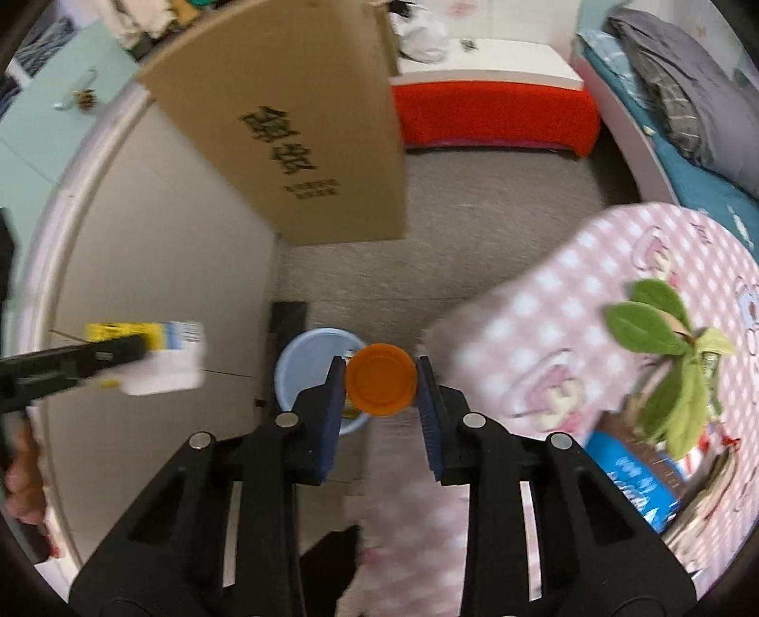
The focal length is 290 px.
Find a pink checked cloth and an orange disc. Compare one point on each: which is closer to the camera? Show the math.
Pink checked cloth: pixel (531, 352), depth: about 15.3 cm
Orange disc: pixel (380, 376), depth: about 11.7 cm
Comparison: 11.7 < 15.3
Closer to the camera: orange disc
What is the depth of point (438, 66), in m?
0.713
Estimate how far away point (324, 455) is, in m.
0.071
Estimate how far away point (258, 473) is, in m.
0.057
